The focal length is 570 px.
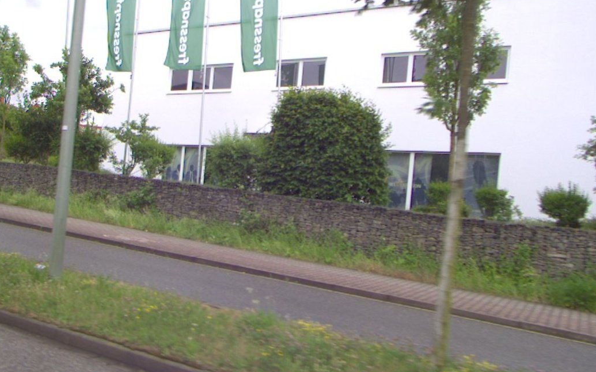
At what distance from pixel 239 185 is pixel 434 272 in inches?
240

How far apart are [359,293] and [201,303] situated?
3830mm

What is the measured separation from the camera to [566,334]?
8.73m

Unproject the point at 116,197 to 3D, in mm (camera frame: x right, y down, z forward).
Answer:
(-5785, 334, 17524)

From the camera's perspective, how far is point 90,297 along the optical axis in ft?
21.6

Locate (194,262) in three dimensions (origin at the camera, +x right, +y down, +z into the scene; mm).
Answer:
(-2119, 1508, 11423)

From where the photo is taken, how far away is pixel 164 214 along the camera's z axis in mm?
17205

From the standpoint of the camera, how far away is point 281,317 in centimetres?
723

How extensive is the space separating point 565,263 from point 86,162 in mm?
15669

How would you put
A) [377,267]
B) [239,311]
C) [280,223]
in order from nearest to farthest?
[239,311] → [377,267] → [280,223]

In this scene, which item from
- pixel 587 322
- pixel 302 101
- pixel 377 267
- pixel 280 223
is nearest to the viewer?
pixel 587 322

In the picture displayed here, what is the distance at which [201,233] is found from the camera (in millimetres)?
15378

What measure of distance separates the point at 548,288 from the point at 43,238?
10.9 metres

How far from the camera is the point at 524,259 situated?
41.6ft

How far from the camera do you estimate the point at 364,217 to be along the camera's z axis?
572 inches

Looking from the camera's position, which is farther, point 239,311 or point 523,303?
point 523,303

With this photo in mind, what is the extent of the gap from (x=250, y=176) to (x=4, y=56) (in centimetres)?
1583

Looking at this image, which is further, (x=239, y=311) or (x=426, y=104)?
(x=239, y=311)

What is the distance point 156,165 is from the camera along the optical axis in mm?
19062

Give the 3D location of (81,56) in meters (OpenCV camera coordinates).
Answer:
(-2.92, -1.69, 7.47)

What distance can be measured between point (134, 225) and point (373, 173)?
22.7 feet

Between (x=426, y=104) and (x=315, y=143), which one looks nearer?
(x=426, y=104)

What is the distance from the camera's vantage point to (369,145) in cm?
1586
